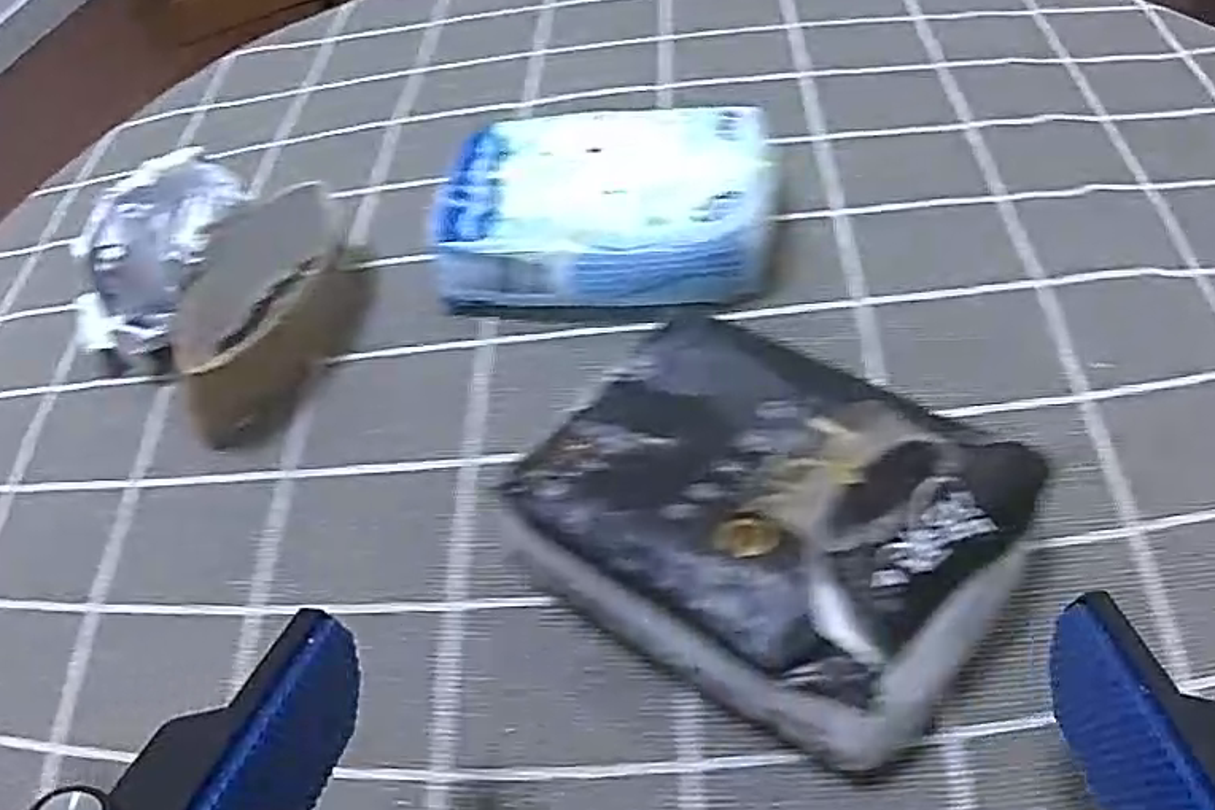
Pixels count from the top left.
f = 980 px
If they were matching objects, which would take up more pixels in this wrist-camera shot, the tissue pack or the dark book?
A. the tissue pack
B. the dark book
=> B.
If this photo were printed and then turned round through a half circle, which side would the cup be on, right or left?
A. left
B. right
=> B.
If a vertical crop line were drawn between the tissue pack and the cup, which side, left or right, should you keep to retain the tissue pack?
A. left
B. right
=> B.
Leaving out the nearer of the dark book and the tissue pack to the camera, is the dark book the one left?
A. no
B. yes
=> A.
